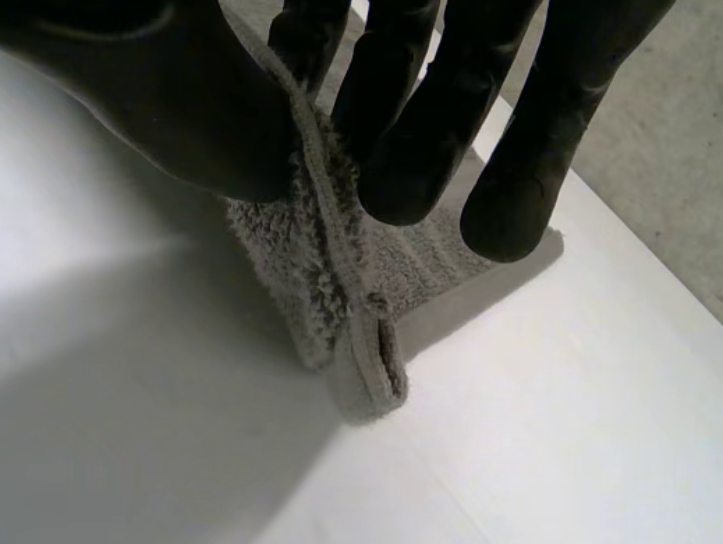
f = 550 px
Prompt: Which of the spot at pixel (606, 349) and the spot at pixel (647, 88) is at the front, depth-wise?
(A) the spot at pixel (647, 88)
(B) the spot at pixel (606, 349)
Response: B

Prompt: Along the viewing direction, how far away is the spot at pixel (676, 262)?
(A) 65 centimeters
(B) 39 centimeters
(C) 108 centimeters
(D) 23 centimeters
Response: A

Prompt: Range to the spot at pixel (589, 378)?
(A) 33 centimeters
(B) 21 centimeters
(C) 8 centimeters
(D) 13 centimeters
Response: A

Prompt: Depth of the spot at pixel (103, 338) from the viewer?
(A) 16 centimeters
(B) 29 centimeters
Response: A

Prompt: If you measured from the camera, would the spot at pixel (720, 268) or the spot at pixel (84, 308) be closer?
(A) the spot at pixel (84, 308)
(B) the spot at pixel (720, 268)
Response: A

Prompt: I need the actual distance from the spot at pixel (606, 349) to the spot at pixel (84, 308), not the on-screen one.
(A) 67 centimeters
(B) 33 centimeters
Response: B

